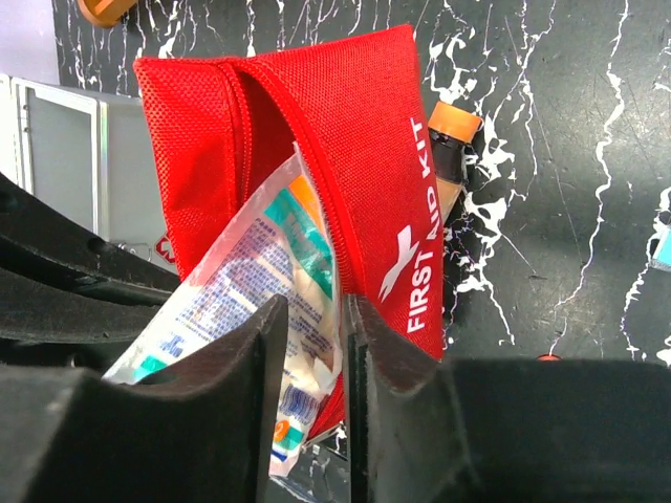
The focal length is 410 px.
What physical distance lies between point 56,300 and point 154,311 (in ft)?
0.104

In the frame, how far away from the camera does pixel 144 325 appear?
5.87 inches

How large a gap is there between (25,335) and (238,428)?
9.4 centimetres

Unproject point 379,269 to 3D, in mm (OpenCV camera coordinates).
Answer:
(16, 5, 157)

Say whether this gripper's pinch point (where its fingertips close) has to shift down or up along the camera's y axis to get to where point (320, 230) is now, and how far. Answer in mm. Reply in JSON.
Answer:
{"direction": "up", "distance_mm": 26}

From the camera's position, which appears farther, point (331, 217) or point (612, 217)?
point (612, 217)

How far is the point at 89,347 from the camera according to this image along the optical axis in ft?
0.521

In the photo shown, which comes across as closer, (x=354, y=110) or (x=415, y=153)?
(x=354, y=110)

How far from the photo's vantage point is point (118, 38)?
471 mm

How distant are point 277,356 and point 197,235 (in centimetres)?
5.1

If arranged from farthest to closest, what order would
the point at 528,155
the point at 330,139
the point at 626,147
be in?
the point at 528,155
the point at 626,147
the point at 330,139

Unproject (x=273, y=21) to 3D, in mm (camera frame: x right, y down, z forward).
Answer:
(-52, -194, 340)

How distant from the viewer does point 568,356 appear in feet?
0.826

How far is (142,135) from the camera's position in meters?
0.334

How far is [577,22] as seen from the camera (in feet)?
0.728

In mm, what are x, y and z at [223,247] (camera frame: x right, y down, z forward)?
(-37, -3, 137)

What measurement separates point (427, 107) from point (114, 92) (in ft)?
1.334

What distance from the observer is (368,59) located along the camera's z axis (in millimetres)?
148

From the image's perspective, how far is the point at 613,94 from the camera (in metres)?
0.218

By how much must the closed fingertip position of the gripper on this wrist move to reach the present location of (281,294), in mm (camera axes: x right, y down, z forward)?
(-11, -3, -5)

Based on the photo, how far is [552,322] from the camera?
25.4cm

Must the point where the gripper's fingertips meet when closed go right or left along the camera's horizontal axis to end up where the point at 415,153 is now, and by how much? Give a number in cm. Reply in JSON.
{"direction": "right", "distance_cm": 3.9}

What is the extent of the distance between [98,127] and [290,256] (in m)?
0.244

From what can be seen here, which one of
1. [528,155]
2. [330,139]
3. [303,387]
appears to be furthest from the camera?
[528,155]

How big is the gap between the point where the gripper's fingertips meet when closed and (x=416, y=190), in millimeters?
61

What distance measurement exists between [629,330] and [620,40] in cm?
15.7
